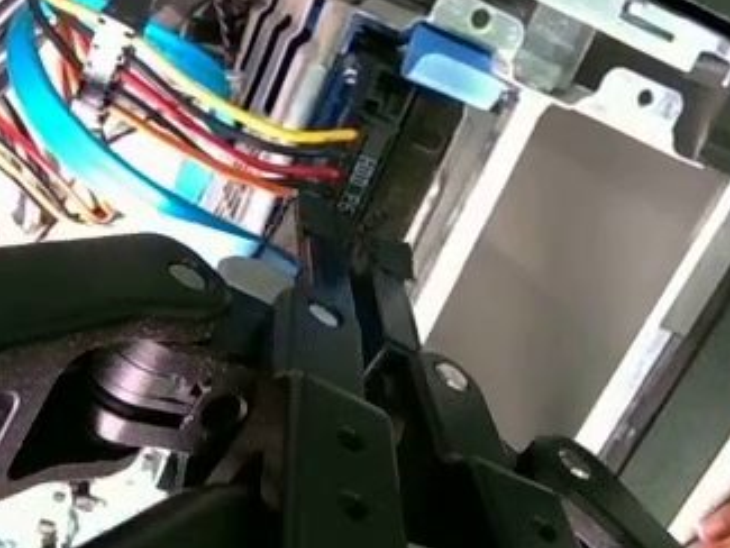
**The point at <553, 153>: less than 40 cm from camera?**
yes

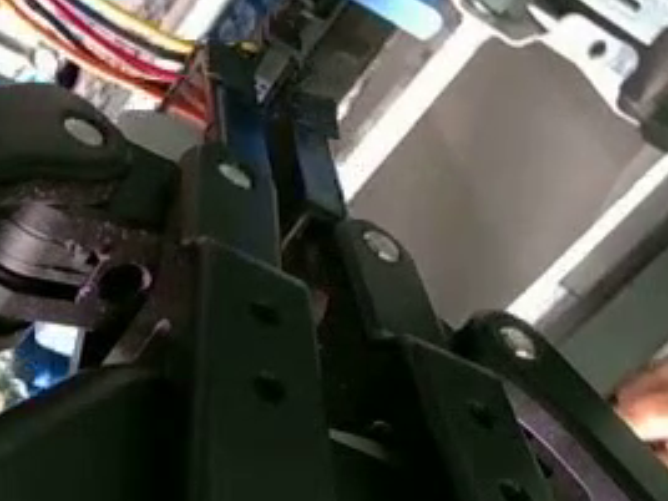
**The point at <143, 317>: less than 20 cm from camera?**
yes

